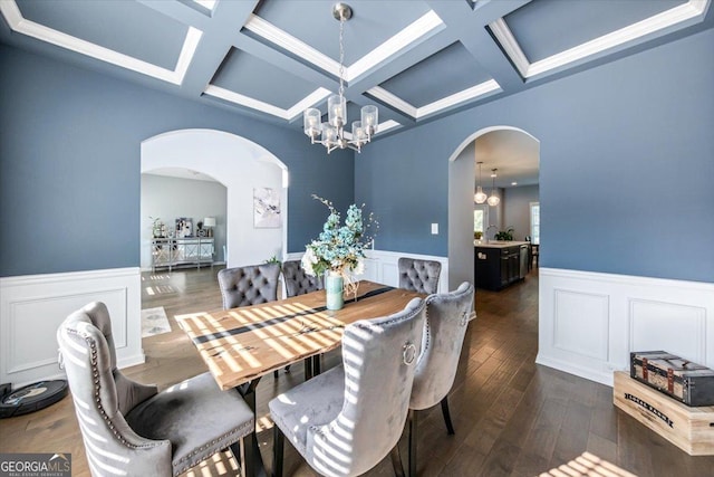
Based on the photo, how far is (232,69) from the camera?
2574 millimetres

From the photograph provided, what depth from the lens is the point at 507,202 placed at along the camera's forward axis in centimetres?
1057

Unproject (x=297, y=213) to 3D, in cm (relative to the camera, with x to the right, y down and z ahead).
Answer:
(-89, -37, 402)

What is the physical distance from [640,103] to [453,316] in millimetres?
2469

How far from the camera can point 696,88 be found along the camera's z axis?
1.98 m

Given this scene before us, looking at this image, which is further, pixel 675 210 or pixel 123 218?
pixel 123 218

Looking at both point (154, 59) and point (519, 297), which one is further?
point (519, 297)

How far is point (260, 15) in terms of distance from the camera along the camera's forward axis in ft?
6.32

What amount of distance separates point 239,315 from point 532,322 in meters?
3.84

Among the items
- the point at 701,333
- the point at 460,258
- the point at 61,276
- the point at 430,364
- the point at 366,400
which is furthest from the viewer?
the point at 460,258

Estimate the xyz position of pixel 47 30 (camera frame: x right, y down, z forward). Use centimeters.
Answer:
(-236, -158, 205)

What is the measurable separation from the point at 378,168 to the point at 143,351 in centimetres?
387

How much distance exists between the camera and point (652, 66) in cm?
214

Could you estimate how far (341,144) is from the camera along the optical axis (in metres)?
2.14

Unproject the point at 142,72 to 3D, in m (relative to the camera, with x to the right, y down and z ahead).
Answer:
(-2.00, -1.55, 2.50)

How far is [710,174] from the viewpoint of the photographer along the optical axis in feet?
6.40

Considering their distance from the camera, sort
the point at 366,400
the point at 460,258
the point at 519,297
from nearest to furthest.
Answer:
the point at 366,400 < the point at 460,258 < the point at 519,297

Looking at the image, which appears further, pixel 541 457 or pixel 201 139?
pixel 201 139

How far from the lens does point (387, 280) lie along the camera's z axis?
4.31 m

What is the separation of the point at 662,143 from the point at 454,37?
6.01 ft

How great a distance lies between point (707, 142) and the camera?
1.95m

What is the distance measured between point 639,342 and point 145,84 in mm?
5043

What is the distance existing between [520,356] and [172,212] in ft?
33.5
